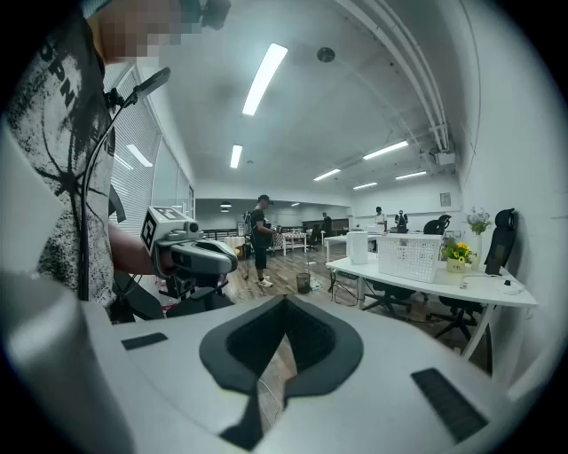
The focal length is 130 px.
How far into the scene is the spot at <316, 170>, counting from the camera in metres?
5.82

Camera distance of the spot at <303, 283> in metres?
2.06

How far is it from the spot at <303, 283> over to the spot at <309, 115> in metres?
3.77

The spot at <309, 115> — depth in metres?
2.73

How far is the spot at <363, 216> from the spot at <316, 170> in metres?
3.41

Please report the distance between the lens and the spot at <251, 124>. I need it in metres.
2.94

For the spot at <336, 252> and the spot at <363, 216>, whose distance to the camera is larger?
spot at <363, 216>

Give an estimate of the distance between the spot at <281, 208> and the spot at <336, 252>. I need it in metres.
3.12

